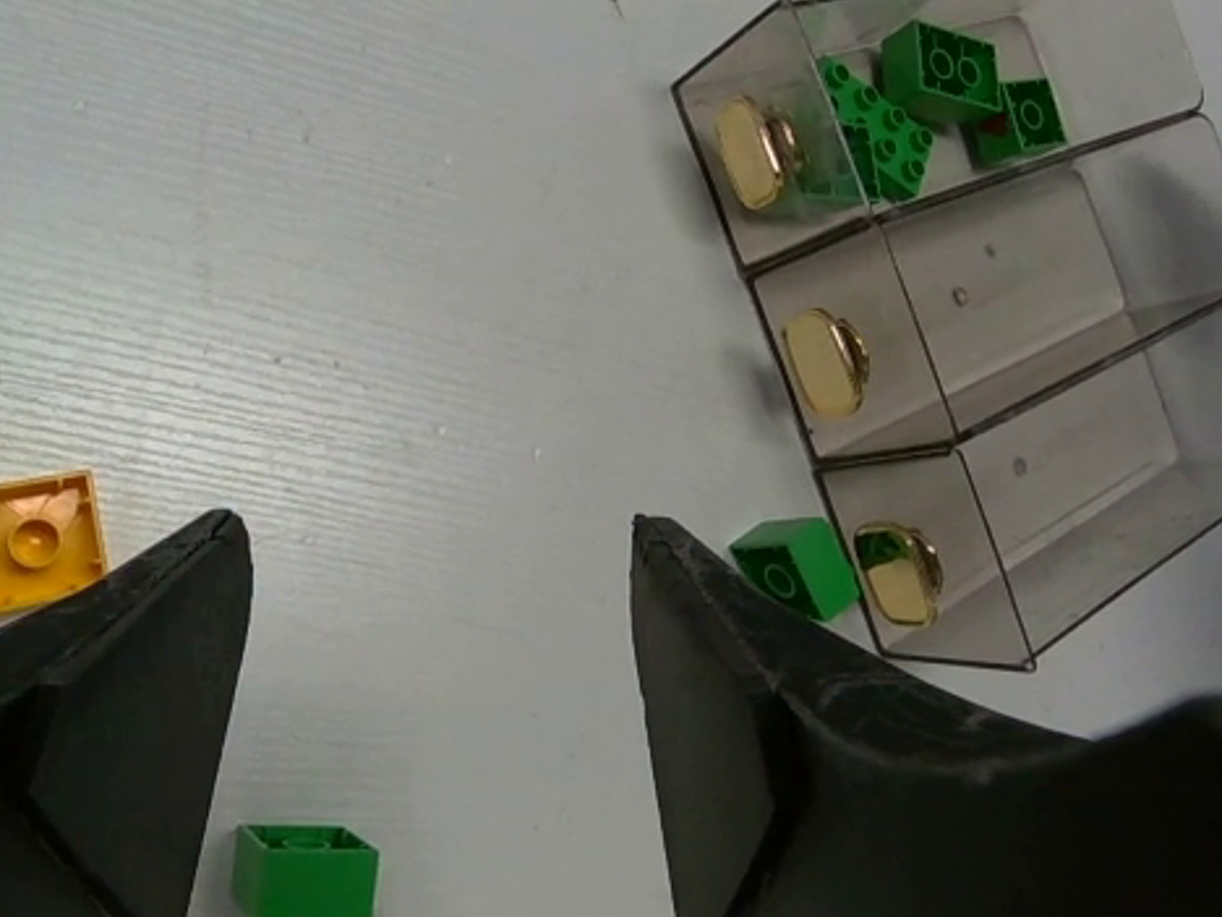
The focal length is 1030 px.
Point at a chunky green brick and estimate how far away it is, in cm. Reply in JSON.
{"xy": [792, 557], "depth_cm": 34.5}
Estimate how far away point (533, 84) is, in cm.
36.8
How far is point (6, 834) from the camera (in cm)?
7.4
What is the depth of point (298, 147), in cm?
32.7
